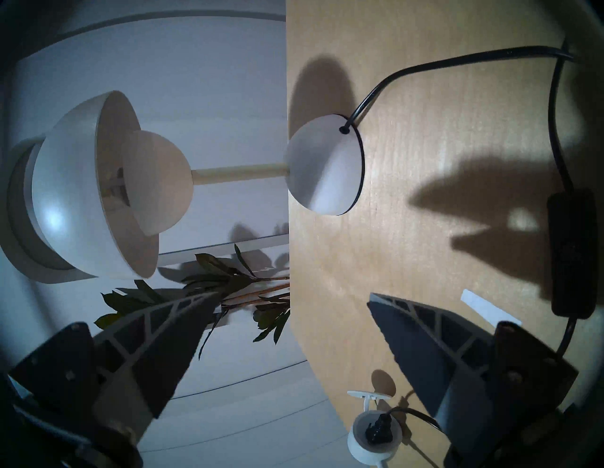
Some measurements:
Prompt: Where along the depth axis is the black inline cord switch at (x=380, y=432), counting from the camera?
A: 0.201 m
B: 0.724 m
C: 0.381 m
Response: A

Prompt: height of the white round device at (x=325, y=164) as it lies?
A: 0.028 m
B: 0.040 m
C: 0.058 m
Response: C

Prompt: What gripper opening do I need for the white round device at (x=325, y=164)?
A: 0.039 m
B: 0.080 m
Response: B

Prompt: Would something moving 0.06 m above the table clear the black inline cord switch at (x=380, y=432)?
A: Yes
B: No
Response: A

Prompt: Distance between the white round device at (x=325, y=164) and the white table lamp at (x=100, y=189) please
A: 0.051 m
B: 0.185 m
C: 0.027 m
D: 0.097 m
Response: B

